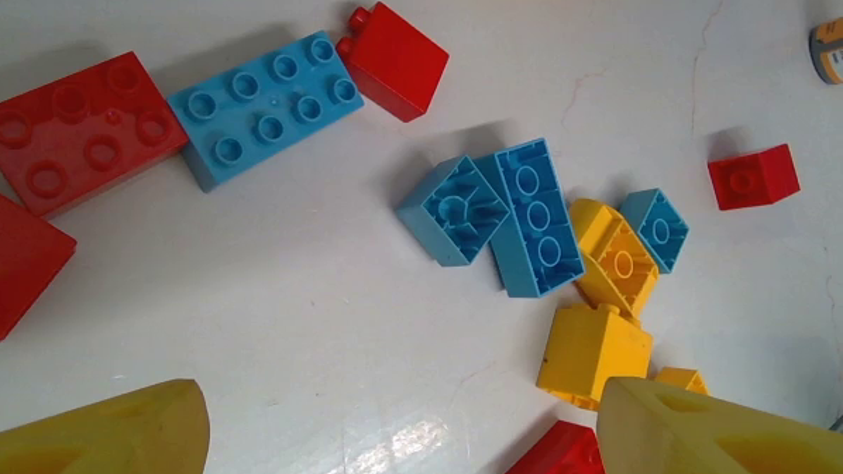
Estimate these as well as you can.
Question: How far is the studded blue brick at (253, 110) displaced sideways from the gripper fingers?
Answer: left: 49 mm

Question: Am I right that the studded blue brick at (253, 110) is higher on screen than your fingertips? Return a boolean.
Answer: true

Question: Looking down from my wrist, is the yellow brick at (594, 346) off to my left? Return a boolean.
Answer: false

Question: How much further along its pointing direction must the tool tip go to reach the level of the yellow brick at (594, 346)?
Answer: around 118 mm

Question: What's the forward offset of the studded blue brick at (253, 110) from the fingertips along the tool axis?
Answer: around 110 mm

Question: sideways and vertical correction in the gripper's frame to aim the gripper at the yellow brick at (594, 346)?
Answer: right: 84 mm / down: 87 mm

